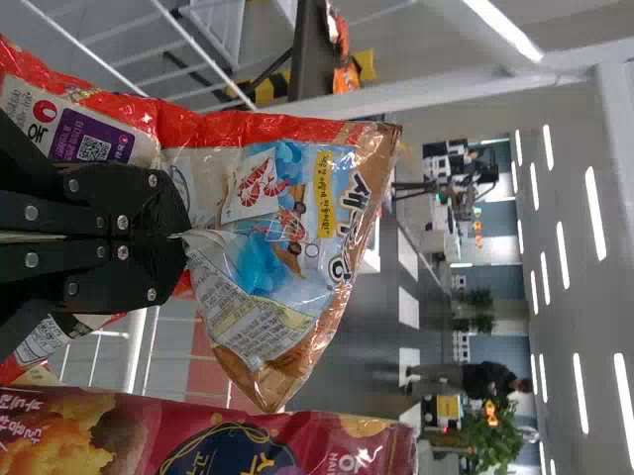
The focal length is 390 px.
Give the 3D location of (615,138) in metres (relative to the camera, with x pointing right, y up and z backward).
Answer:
(0.165, 0.055, -0.217)

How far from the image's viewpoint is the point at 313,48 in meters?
1.237

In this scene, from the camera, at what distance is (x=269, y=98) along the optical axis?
6.339ft

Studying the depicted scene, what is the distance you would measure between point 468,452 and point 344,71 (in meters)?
6.308

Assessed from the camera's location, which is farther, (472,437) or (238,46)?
(472,437)

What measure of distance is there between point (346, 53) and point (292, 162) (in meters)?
1.481

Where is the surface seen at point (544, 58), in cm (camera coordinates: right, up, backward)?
(14.0, 11.1, -24.2)

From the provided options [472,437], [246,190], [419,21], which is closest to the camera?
[246,190]

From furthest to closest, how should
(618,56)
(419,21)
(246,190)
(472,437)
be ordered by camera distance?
(472,437) > (419,21) > (618,56) > (246,190)

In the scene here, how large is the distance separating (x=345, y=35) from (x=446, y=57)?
65.2 centimetres

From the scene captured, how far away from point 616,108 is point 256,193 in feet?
0.701

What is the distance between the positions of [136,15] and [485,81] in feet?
5.651

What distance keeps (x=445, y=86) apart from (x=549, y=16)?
5.642 feet

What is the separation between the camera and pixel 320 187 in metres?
0.153

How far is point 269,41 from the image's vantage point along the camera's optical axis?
2041 millimetres

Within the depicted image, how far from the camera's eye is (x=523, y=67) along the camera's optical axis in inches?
9.53

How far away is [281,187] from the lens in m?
0.154

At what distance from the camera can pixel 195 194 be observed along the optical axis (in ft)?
0.539

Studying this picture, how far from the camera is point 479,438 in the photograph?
5.879 meters

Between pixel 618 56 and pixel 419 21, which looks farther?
pixel 419 21

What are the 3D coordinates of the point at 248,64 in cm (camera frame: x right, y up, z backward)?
(-38.8, 90.8, -206.3)

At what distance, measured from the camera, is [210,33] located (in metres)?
1.881
